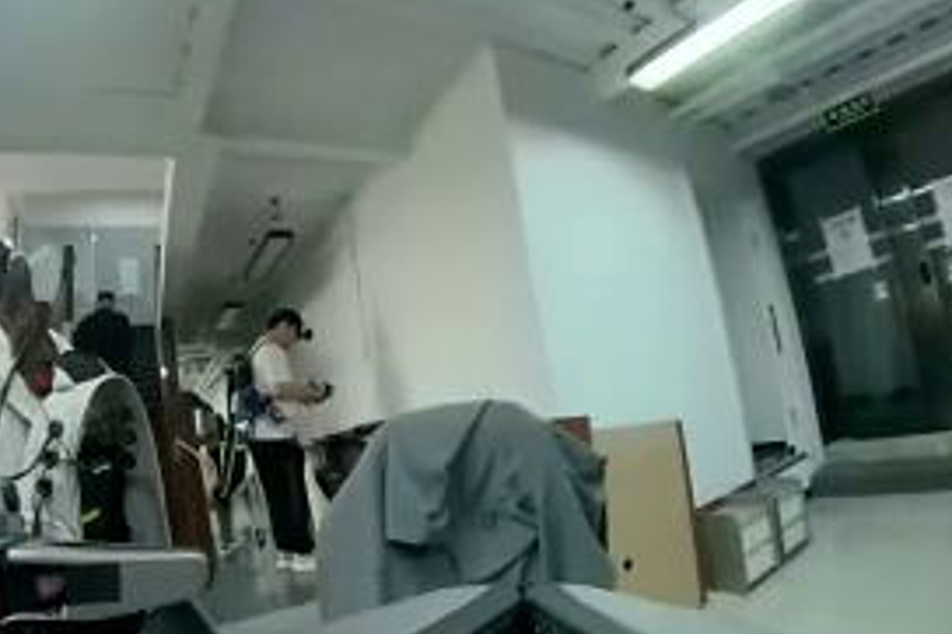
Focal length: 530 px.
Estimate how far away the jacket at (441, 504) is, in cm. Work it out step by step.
Physical size ≈ 51.9 cm
Edge pixels: (323, 518), (604, 486)
Size in the image = √((604 - 323)² + (518 - 486)²) = 283 px
Distance = focal length · physical size / size in the image = 530 · 51.9 / 283 = 97.2 cm
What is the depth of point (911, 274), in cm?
329.6
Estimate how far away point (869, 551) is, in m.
2.335
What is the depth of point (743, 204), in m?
3.996
